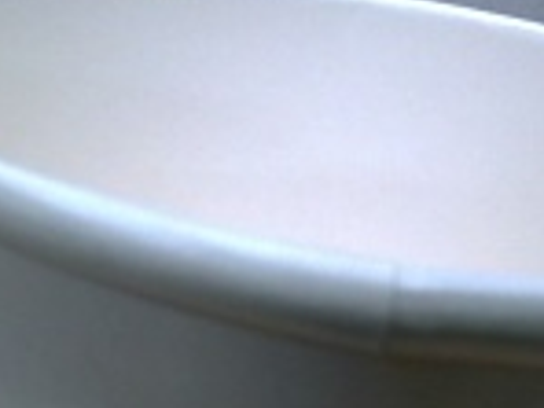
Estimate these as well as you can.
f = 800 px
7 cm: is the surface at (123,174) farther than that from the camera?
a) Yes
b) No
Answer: a)
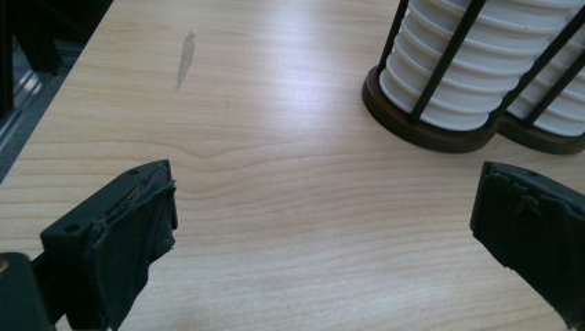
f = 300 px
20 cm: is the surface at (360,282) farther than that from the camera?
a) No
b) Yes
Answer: a)
